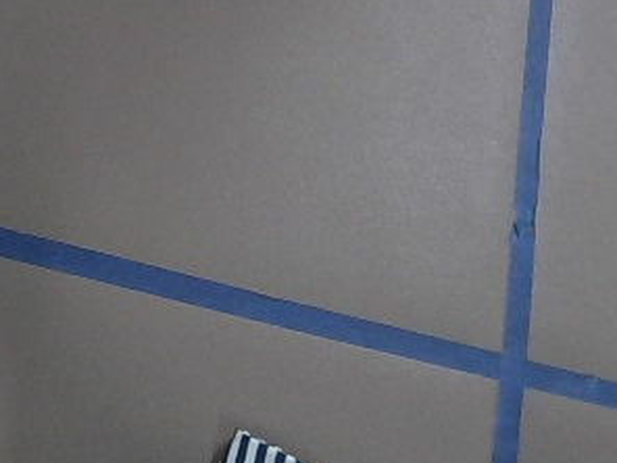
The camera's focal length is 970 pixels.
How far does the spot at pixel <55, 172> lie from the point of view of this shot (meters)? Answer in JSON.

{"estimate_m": 0.332}

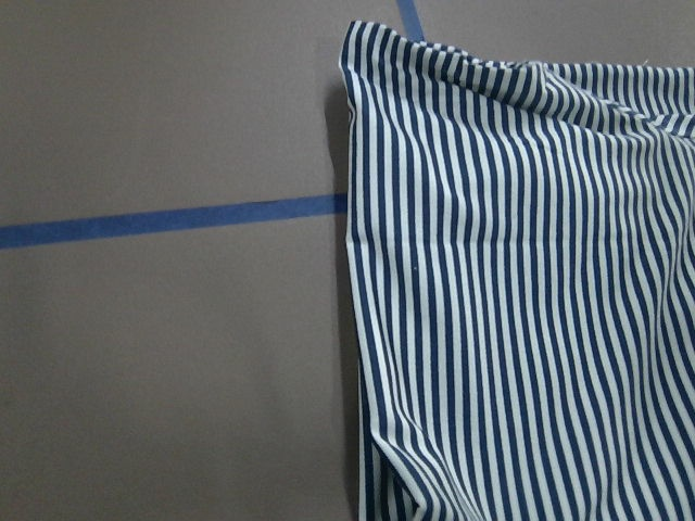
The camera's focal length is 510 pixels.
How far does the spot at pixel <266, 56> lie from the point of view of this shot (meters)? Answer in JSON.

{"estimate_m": 0.252}

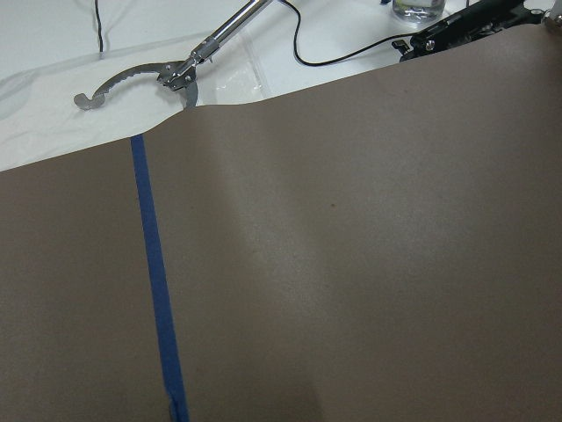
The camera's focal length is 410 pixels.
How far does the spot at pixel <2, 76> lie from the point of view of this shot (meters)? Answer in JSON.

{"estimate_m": 0.559}

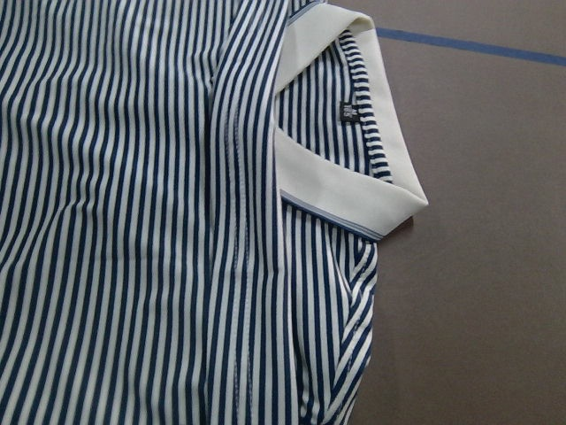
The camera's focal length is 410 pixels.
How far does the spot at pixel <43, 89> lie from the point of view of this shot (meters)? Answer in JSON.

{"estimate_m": 0.254}

